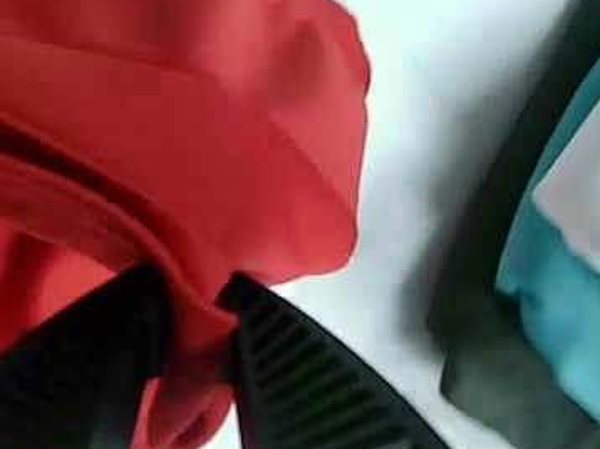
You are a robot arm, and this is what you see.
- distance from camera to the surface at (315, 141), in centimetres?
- 22 cm
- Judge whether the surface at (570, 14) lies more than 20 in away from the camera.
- no
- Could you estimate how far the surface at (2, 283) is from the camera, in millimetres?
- 206 mm
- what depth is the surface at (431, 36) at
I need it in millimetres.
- 254 mm
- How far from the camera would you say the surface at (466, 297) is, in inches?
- 9 in
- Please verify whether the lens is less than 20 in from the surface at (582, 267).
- yes
